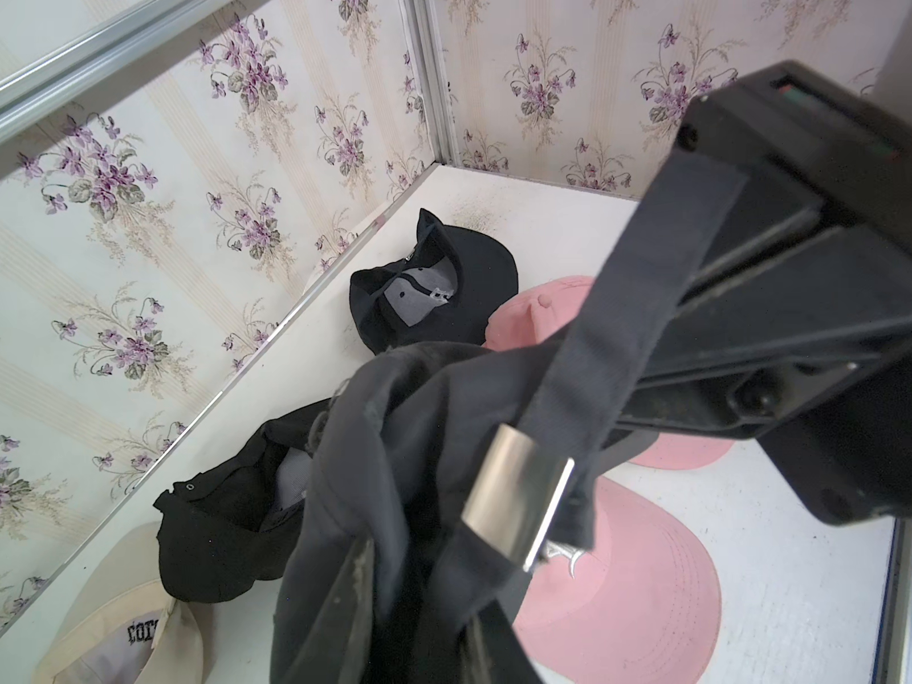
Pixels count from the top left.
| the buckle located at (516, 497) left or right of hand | Right |
